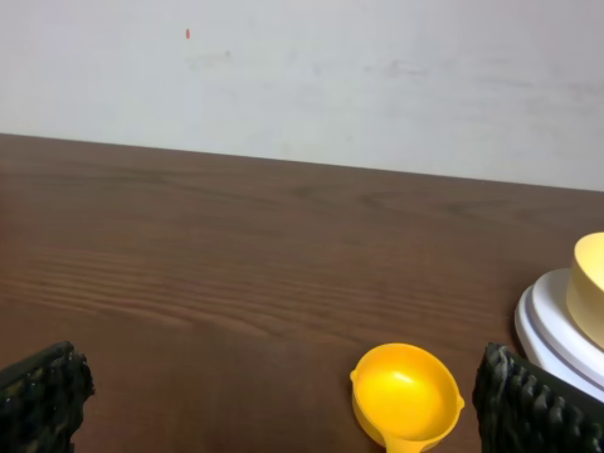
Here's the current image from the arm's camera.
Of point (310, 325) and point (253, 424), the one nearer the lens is point (253, 424).
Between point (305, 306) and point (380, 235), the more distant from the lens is point (380, 235).
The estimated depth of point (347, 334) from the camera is 12.5 inches.
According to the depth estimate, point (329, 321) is 12.9 inches from the camera.
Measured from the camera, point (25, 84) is 22.7 inches away.
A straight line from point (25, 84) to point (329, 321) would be 22.3 inches long.
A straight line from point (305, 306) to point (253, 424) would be 4.4 inches long.
